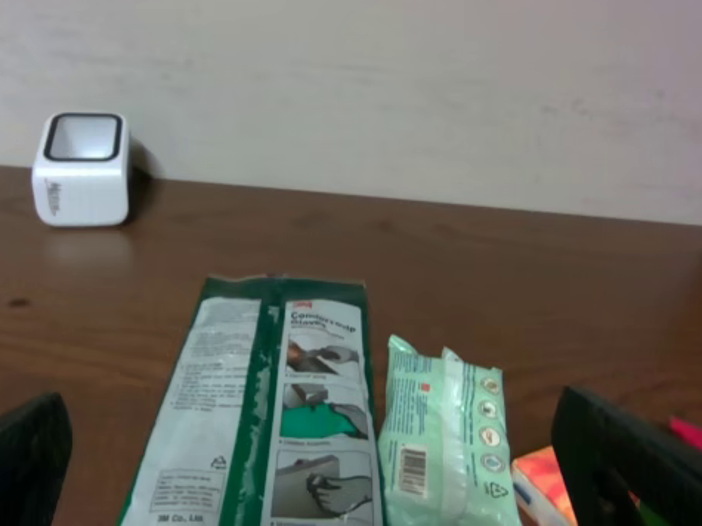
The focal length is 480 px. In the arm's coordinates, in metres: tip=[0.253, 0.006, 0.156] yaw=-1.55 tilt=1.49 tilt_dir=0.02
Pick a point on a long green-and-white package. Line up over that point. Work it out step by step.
Long green-and-white package: at (260, 458)
Where the gripper would land: below the picture
Offset right in the picture: about -0.016 m
Offset up in the picture: about 0.107 m
Picture right, in the arm's axes = (cos(yaw), sin(yaw)) = (cos(-1.55), sin(-1.55)) = (0.021, -1.000)
Picture up, in the arm's axes = (-sin(yaw), cos(yaw)) = (1.000, 0.021)
Move = offset right * picture right + offset up * picture up = -0.016 * (0.021, -1.000) + 0.107 * (1.000, 0.021) = (0.107, 0.018) m
New position = tip + move = (0.253, 0.006) + (0.107, 0.018) = (0.360, 0.024) m
Distance to move = sqrt(0.107^2 + 0.018^2) = 0.109 m
Lined up already (within 0.02 m)? 0.109 >= 0.02, so no
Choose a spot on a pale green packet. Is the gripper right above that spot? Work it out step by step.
Pale green packet: at (442, 442)
Where the gripper would land: below the picture
Offset right in the picture: about 0.088 m
Offset up in the picture: about 0.124 m
Picture right, in the arm's axes = (cos(yaw), sin(yaw)) = (cos(-1.55), sin(-1.55)) = (0.021, -1.000)
Picture up, in the arm's axes = (-sin(yaw), cos(yaw)) = (1.000, 0.021)
Move = offset right * picture right + offset up * picture up = 0.088 * (0.021, -1.000) + 0.124 * (1.000, 0.021) = (0.126, -0.085) m
New position = tip + move = (0.253, 0.006) + (0.126, -0.085) = (0.379, -0.079) m
Distance to move = sqrt(0.126^2 + (-0.085)^2) = 0.152 m
Lined up (within 0.02 m)? 0.152 >= 0.02, so no
